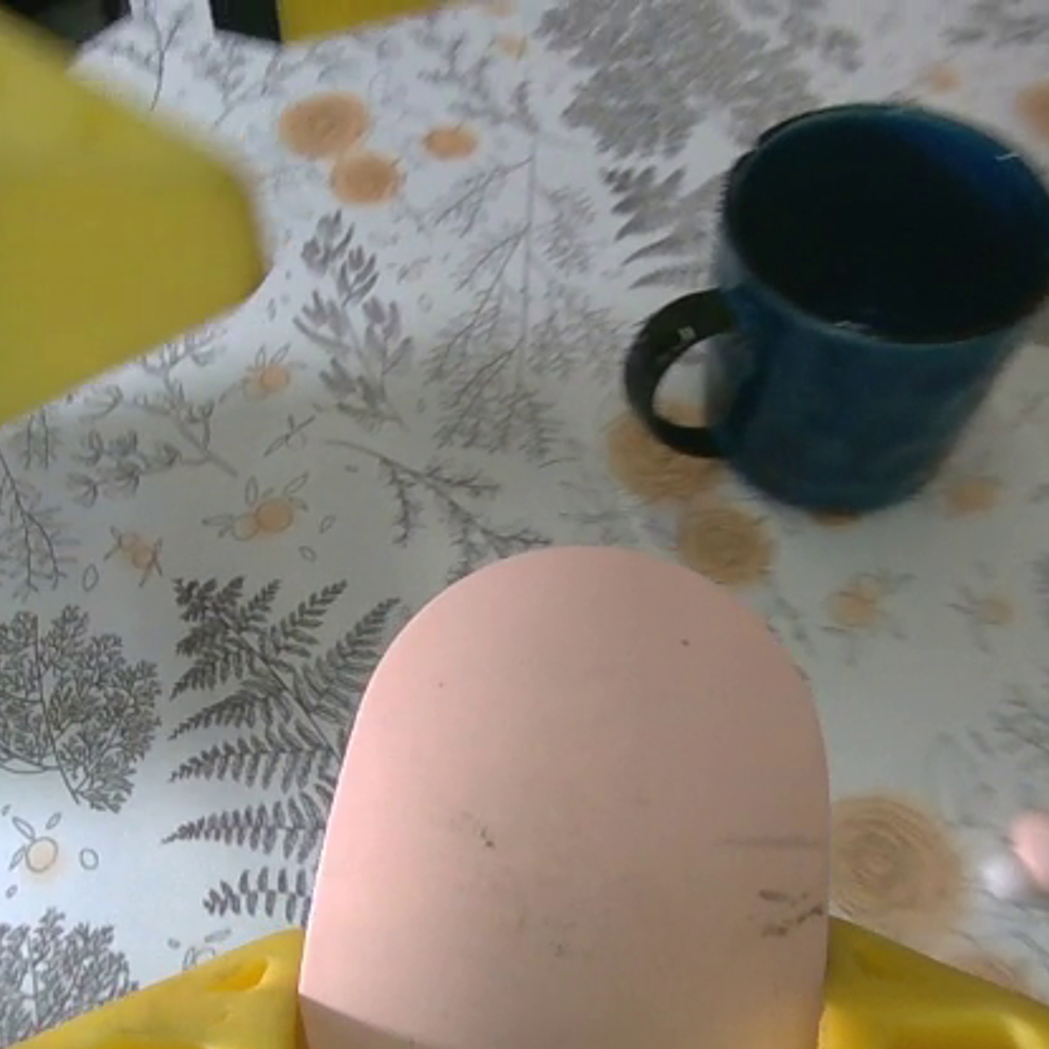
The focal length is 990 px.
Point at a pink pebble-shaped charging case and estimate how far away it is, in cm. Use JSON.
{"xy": [564, 954], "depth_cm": 7.3}
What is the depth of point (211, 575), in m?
0.313
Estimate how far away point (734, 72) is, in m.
0.419
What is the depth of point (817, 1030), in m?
0.072
